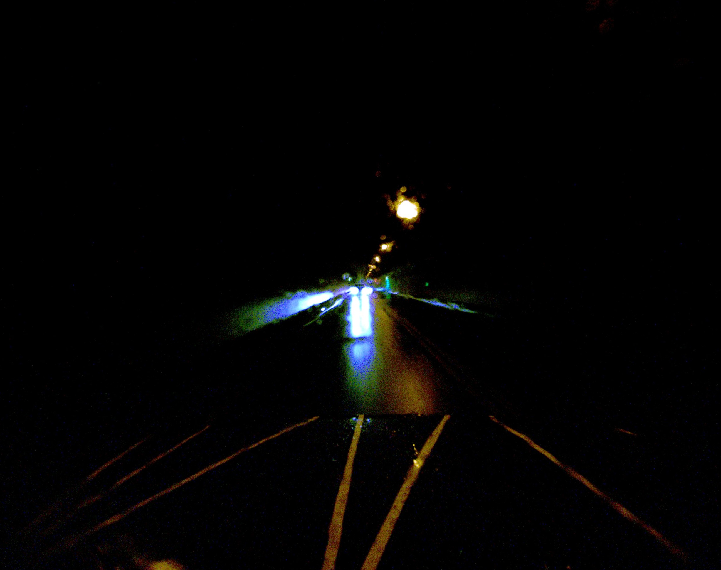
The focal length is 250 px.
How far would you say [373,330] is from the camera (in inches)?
360

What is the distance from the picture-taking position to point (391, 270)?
185 feet

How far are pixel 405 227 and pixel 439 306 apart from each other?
18.8 ft

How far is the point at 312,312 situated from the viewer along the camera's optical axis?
45.8 ft

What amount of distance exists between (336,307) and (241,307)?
11.1m

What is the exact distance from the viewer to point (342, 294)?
131 ft

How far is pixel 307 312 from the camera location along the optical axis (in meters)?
14.3

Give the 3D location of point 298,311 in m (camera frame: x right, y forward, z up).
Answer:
(-3.34, 13.30, -1.24)

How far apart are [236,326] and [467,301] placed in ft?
45.2

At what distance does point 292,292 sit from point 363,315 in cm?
389

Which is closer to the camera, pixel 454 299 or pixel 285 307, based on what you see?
pixel 285 307

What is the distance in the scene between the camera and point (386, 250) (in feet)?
84.9

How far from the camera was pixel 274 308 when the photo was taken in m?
10.1

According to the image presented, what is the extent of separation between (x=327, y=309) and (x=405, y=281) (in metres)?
26.1

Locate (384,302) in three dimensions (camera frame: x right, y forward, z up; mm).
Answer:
(1928, 21896, -1275)

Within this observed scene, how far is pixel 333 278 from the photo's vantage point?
32.0 m

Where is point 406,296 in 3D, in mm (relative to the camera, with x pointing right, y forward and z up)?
(5274, 29773, -1044)

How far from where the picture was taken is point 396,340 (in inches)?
292

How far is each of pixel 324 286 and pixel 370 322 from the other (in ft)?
44.1
